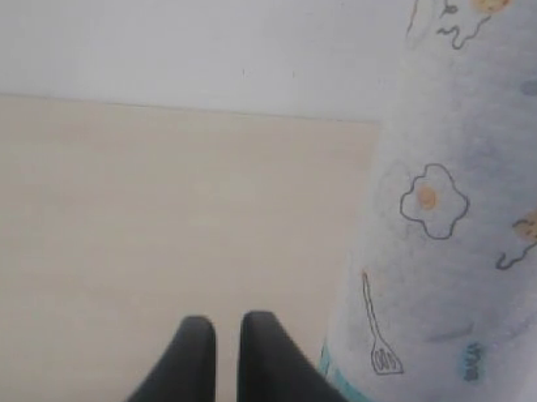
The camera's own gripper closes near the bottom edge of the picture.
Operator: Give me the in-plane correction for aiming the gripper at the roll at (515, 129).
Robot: 81 millimetres right and 30 millimetres up, then it's aligned.
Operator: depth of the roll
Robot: Roughly 187 millimetres from the viewpoint.
